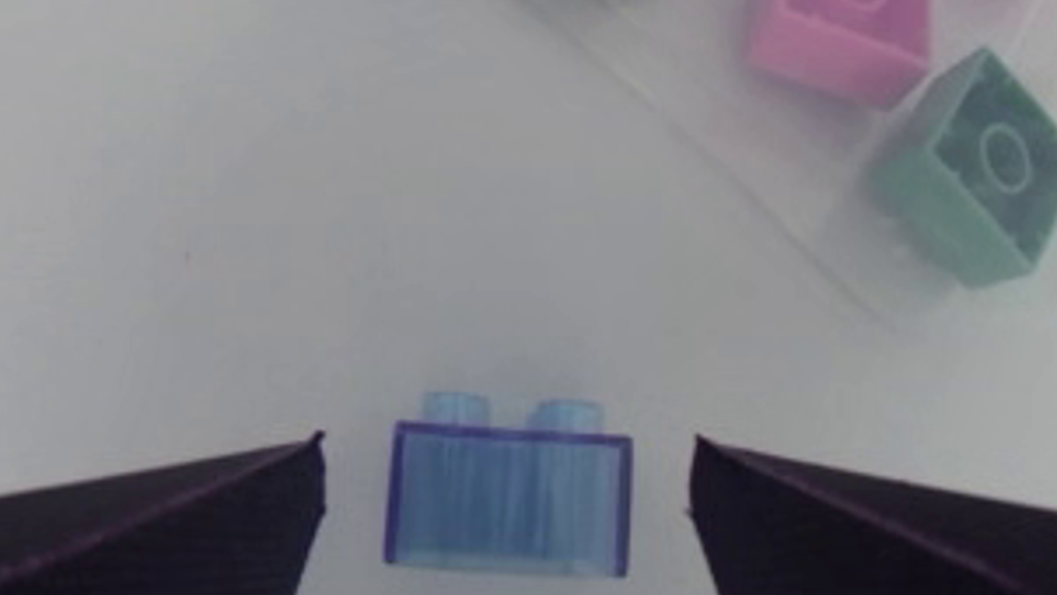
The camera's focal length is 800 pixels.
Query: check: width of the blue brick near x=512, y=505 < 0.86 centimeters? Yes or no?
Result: No.
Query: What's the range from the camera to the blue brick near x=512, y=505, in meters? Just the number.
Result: 0.100
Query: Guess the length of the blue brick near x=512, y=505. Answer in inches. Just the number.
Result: 1.2
